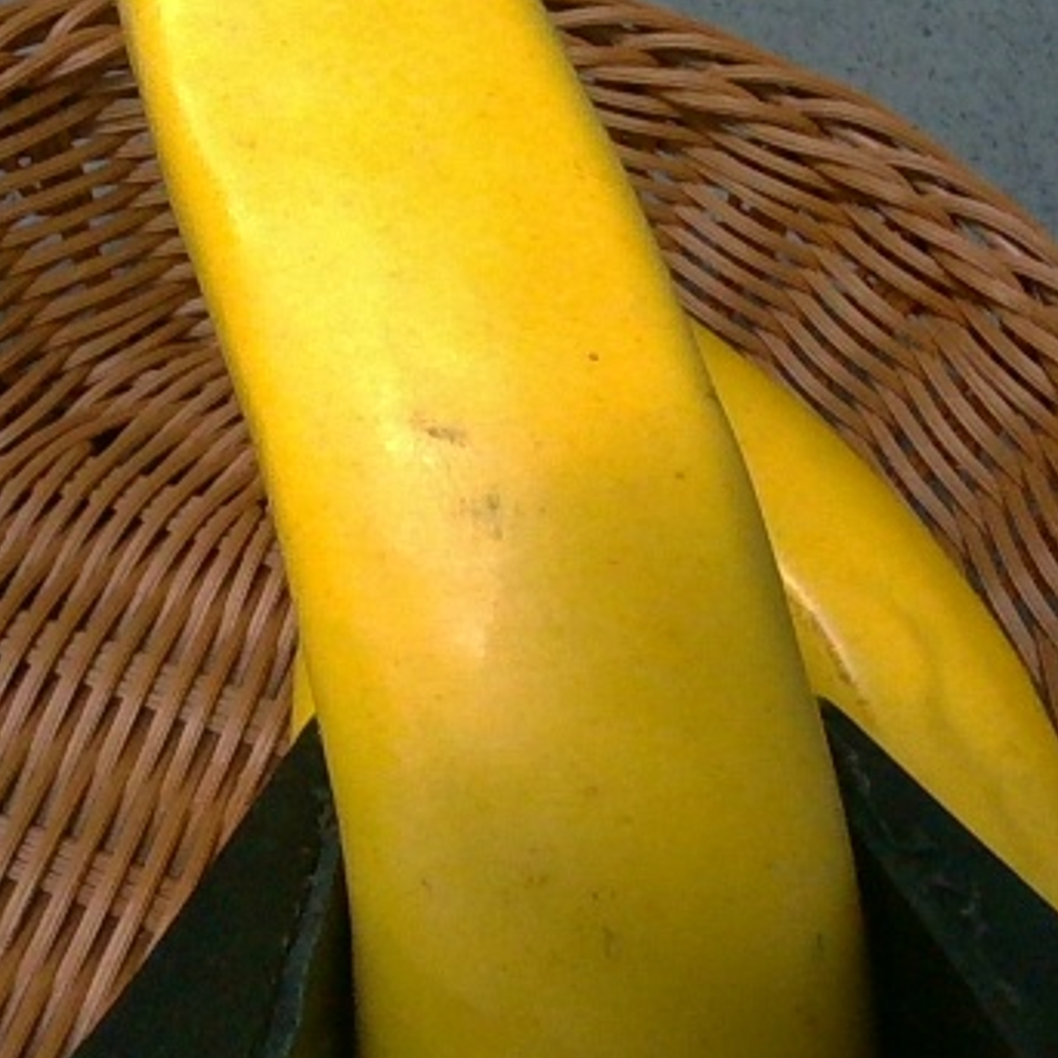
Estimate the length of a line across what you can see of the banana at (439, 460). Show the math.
True span: about 3.1 cm
Opposite edges: (269, 495), (719, 403)
Span in pixels = sqrt((719 - 269)^2 + (495 - 403)^2) = 459 px
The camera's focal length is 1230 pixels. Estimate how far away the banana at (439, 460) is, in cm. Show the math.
Distance from the camera = focal length * true span / span in pixels = 1230 * 3.1 / 459 = 8.3 cm
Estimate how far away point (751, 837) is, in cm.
7.5
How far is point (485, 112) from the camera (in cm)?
8.5
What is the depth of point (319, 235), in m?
0.082
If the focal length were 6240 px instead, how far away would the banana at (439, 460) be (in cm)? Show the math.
Distance from the camera = focal length * true span / span in pixels = 6240 * 3.1 / 459 = 42.1 cm
